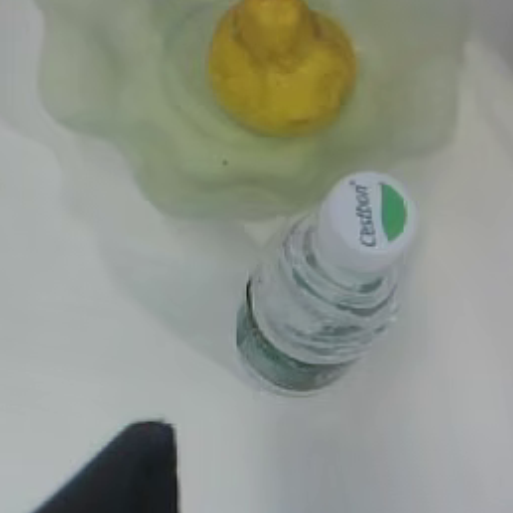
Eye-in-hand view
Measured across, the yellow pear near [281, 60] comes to 7 centimetres.
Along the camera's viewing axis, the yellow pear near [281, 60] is 47 centimetres out.
